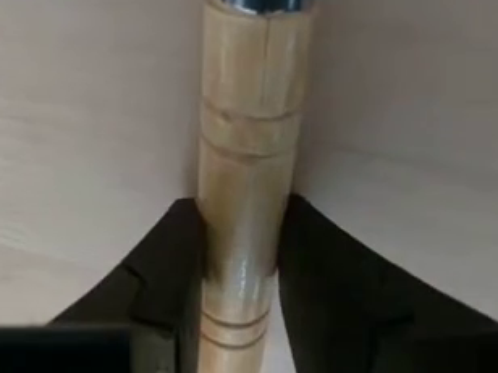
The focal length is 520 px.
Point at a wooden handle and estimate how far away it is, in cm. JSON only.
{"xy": [254, 46], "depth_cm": 8.0}
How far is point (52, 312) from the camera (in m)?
0.155
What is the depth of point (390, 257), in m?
0.115
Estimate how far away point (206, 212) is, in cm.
9.7
